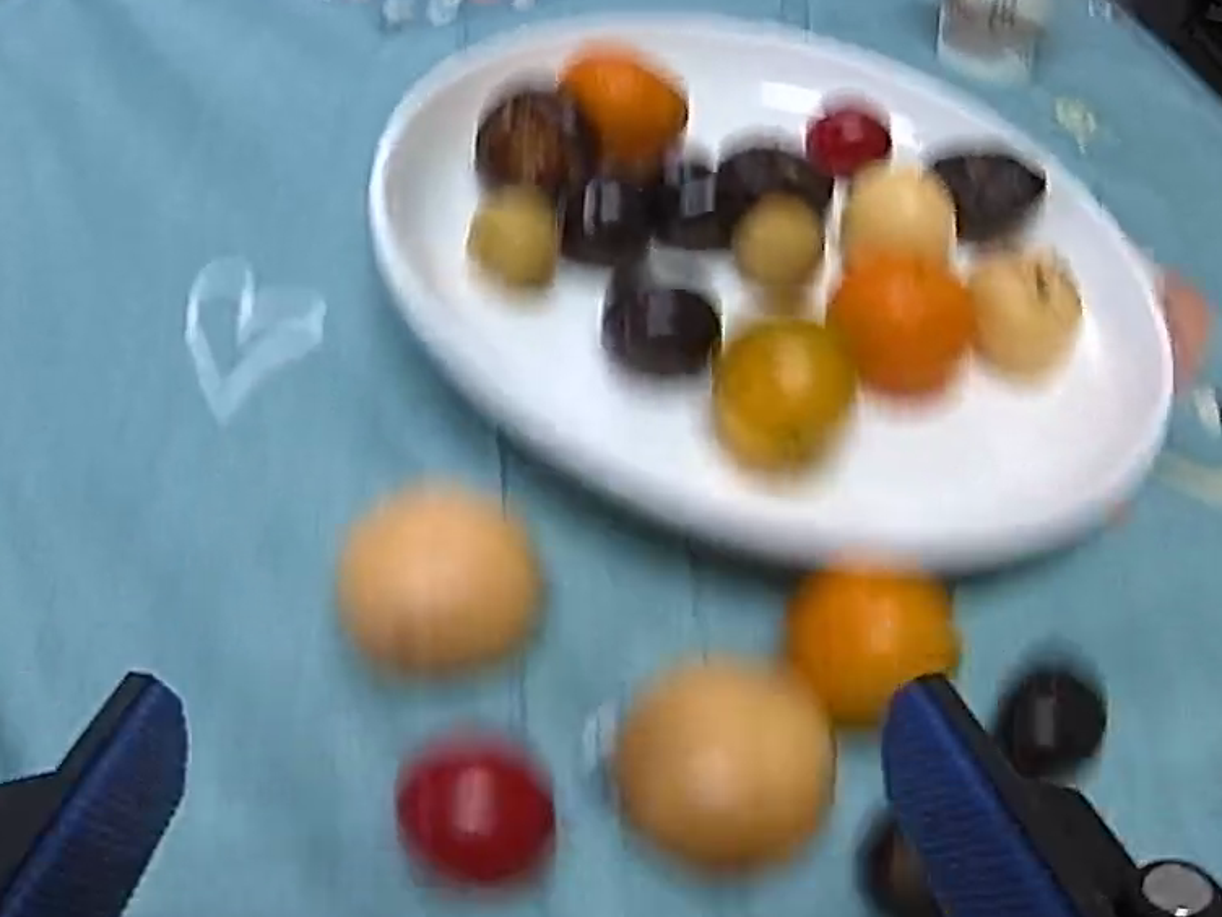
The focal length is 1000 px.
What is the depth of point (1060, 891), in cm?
7.1
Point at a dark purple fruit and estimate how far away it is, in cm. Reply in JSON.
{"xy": [533, 139], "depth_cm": 30.3}
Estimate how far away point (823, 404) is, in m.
0.230
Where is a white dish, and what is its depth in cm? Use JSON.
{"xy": [985, 475], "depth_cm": 26.1}
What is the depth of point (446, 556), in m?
0.206
